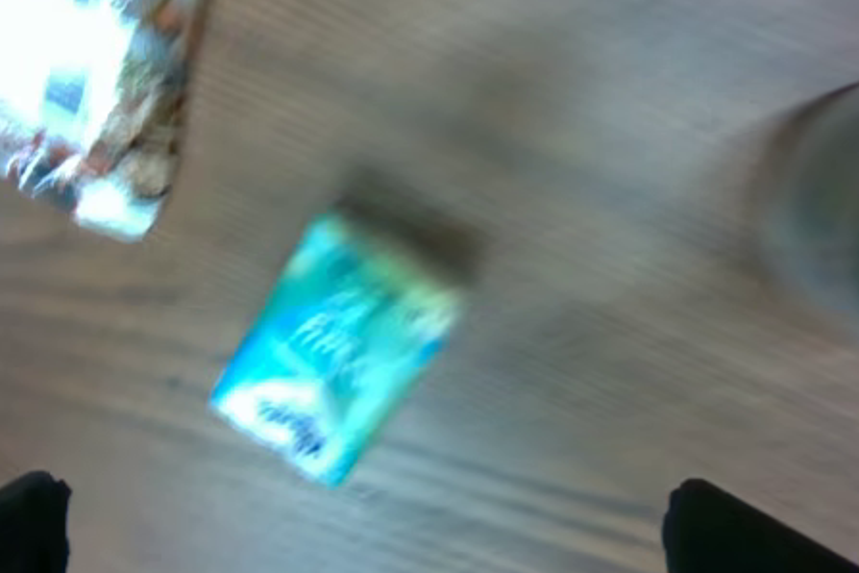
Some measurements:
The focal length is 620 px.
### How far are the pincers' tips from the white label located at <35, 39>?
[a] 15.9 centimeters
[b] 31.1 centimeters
a

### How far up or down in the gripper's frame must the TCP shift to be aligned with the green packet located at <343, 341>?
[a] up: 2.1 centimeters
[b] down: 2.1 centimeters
b

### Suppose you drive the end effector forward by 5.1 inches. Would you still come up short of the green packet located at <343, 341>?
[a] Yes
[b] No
b

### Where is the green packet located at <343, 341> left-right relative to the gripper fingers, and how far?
left: 1.2 centimeters

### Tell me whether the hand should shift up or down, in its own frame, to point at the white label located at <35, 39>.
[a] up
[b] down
a

